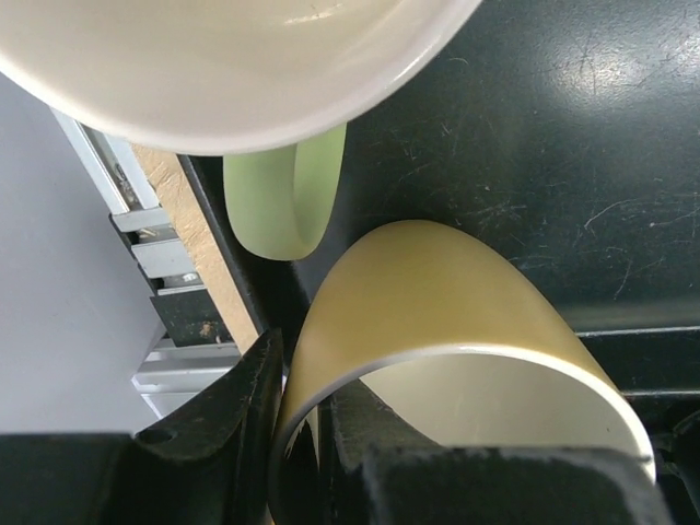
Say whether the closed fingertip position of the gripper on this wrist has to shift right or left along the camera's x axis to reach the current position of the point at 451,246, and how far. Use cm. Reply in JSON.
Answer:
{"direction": "right", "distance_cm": 4.6}

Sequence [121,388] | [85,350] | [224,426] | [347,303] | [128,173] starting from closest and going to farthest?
[224,426], [347,303], [128,173], [85,350], [121,388]

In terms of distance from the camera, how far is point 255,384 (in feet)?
0.319

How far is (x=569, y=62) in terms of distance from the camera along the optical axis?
0.144 m

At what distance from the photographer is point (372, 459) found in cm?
3.4

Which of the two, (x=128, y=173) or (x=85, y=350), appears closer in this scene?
(x=128, y=173)

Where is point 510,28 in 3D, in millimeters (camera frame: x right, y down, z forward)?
(47, -69, 141)

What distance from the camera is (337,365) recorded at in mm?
96

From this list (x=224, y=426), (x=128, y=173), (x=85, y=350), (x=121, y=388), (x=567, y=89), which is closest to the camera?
(x=224, y=426)

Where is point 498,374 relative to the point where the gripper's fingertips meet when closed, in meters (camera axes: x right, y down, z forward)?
(0.063, 0.010, 0.005)

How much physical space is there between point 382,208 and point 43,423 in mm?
179

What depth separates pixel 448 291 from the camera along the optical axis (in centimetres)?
10.9

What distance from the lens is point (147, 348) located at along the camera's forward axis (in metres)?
0.270

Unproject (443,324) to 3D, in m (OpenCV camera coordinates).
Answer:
(0.018, 0.012, 0.094)

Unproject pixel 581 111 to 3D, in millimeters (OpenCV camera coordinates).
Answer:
(73, -48, 152)

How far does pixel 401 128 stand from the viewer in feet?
0.535

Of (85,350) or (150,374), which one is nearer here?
(85,350)

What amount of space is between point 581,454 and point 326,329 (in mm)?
82

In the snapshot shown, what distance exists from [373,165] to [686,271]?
12.3 centimetres

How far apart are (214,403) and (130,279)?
0.654ft

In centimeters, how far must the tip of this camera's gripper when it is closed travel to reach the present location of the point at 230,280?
7.4

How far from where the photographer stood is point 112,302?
247 millimetres

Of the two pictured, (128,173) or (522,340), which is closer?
(522,340)

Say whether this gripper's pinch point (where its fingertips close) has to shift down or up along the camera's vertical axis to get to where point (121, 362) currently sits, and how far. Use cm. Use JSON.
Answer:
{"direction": "down", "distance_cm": 3.0}

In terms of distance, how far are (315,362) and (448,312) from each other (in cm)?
3.1

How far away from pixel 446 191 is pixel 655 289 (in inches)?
3.58

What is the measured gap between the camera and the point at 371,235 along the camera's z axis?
16.9 cm
